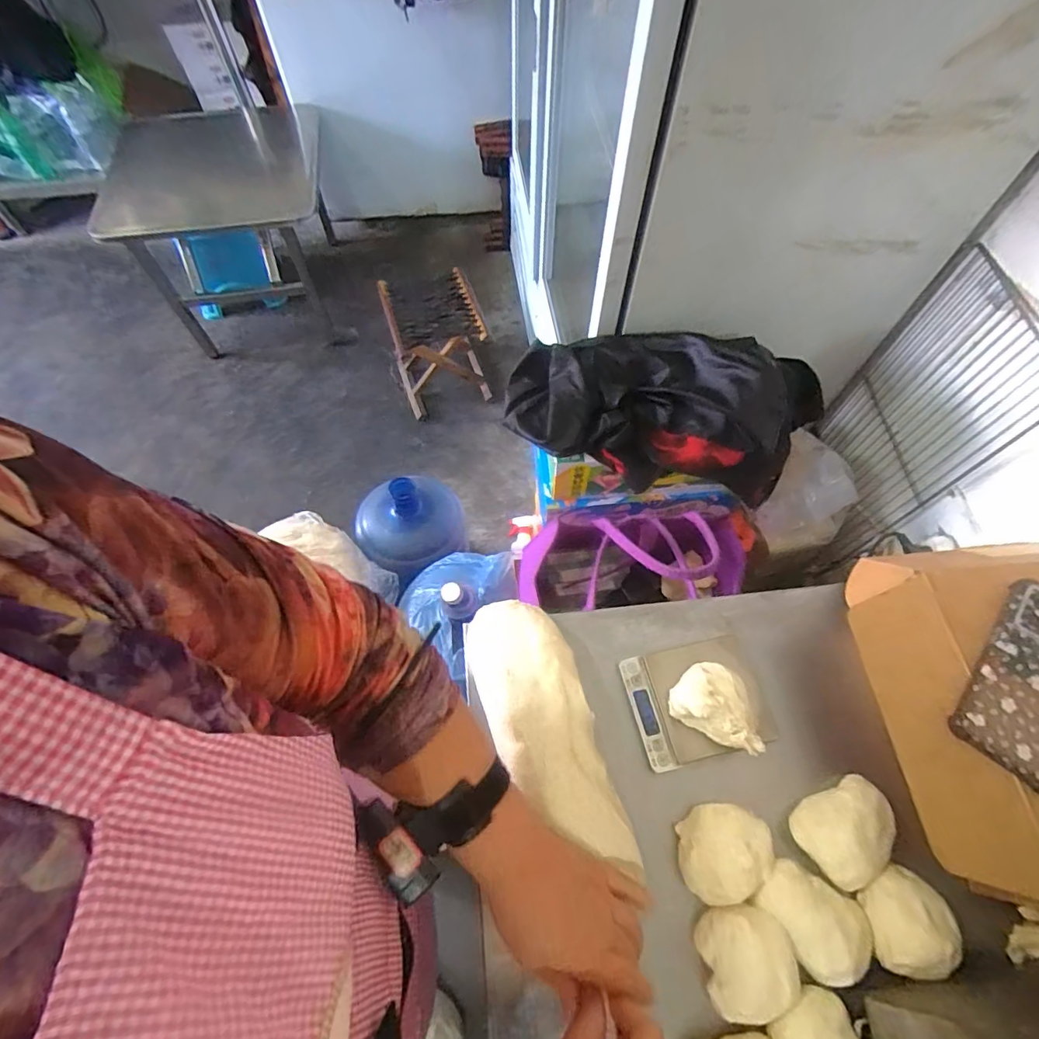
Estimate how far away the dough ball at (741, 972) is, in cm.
39.7
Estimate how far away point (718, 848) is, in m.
0.411
